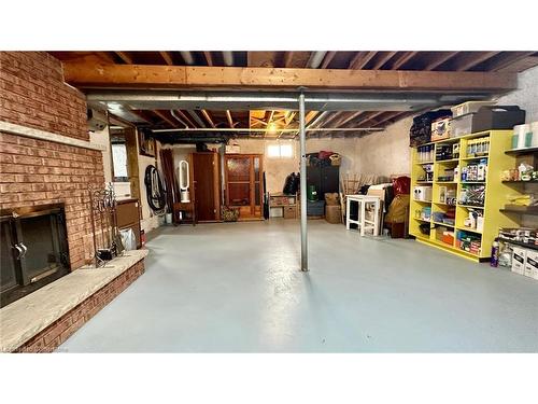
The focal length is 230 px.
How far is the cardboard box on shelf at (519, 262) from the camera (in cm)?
285.9
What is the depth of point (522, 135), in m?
2.824
